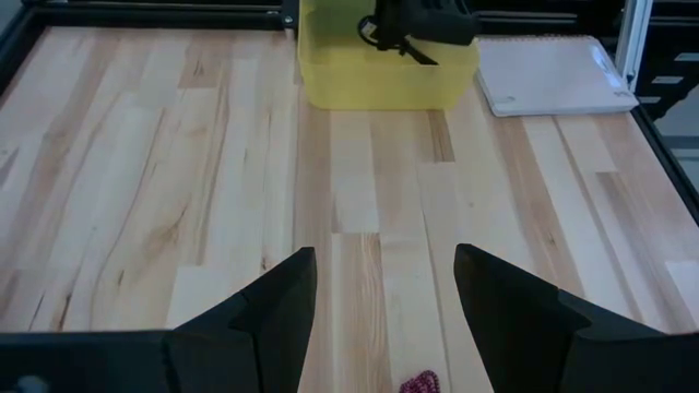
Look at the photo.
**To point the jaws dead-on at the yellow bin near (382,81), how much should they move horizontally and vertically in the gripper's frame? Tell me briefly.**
Shift 0.8 inches to the right and 1.8 inches up.

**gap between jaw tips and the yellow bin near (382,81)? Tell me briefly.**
It's 11.4 inches.

